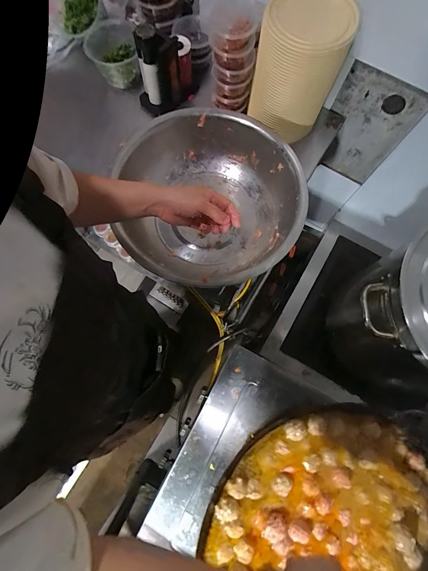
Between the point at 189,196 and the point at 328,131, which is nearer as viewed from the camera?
the point at 189,196

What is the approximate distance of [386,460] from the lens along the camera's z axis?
468 millimetres

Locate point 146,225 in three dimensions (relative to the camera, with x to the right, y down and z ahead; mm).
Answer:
(-148, -130, 614)

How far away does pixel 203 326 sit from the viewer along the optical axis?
50.11 inches

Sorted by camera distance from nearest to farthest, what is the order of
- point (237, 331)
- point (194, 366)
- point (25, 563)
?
point (25, 563) → point (237, 331) → point (194, 366)

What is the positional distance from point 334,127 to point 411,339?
0.552 metres

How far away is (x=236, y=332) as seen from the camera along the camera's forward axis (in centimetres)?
100.5

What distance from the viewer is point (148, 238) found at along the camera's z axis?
1.976ft

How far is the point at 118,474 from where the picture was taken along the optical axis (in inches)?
45.51

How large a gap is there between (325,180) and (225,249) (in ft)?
1.727

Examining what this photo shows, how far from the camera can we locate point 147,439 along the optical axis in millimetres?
1185

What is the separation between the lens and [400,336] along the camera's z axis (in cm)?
57.7

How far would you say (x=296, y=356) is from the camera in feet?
2.980

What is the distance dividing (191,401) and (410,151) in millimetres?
1119

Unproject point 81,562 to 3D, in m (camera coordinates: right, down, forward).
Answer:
(-0.117, 0.245, 0.249)

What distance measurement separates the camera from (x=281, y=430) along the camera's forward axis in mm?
463

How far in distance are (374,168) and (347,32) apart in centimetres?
35.7

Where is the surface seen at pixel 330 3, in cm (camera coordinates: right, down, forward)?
(22.3, -54.1, 54.3)

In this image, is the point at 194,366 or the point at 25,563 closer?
the point at 25,563

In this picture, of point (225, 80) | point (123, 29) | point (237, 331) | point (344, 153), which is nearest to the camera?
point (225, 80)

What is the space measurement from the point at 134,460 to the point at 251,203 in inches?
44.63

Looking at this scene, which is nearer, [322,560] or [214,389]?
[322,560]

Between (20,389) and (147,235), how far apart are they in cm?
43.4
